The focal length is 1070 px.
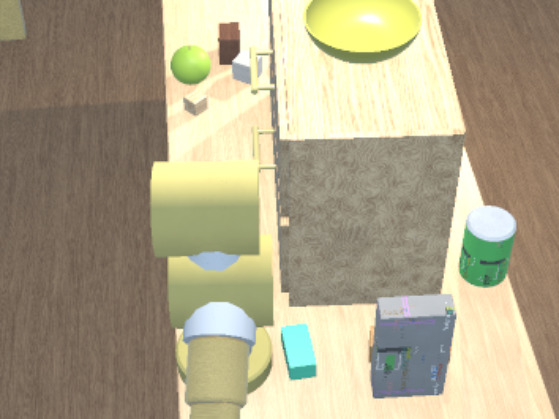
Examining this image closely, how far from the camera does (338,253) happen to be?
153.2cm

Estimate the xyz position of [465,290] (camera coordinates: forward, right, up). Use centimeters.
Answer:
(163.2, 28.4, -12.3)

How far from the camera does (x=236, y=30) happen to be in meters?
2.02

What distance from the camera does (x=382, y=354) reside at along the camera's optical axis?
4.658 ft

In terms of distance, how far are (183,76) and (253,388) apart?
694mm

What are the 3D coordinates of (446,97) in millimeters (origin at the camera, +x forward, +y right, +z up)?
(1438, 224, 151)

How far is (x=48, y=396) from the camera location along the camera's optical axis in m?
2.23

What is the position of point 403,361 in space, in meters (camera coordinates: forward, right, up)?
(1.433, 0.167, -0.204)

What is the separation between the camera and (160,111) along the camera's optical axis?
9.493 ft

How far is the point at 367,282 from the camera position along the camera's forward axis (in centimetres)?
157.7

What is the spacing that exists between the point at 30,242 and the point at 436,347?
1.39m

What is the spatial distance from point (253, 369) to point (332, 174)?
0.29 meters

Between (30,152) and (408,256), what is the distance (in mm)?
1506

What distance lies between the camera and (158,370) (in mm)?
2274

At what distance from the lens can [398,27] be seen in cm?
152.9

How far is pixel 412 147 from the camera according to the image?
1395 millimetres

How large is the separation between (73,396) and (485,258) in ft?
3.38
